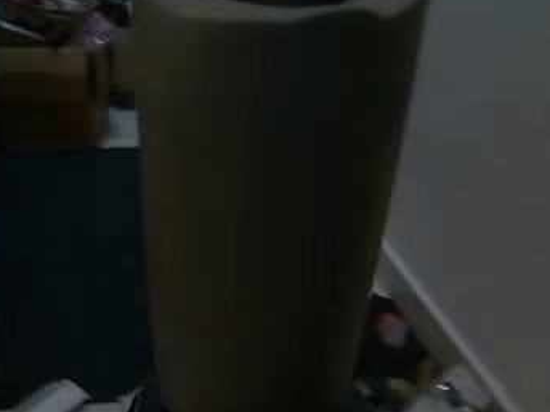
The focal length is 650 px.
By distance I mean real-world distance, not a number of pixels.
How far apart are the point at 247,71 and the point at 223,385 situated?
0.103ft

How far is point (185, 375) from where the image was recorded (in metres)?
0.069

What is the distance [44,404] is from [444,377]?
22.60 inches

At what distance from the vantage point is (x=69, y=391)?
35.51 inches

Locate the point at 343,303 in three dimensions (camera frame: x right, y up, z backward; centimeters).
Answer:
(0.7, -1.0, -6.6)

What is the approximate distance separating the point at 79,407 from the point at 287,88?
3.048ft

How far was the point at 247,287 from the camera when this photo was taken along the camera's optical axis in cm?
6.1

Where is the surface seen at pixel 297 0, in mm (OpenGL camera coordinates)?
(2, 21, -72)

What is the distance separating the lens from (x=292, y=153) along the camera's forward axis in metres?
0.062

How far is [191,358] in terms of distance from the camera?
0.066m

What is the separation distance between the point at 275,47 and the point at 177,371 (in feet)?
0.115

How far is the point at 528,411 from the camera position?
862mm

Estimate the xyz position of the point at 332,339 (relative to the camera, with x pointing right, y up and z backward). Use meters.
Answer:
(0.006, -0.014, -0.067)

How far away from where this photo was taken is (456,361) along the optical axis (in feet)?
3.258

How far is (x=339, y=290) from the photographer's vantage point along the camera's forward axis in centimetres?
6.4

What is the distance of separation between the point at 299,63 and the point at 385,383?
963 mm

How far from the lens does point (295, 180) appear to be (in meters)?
0.062
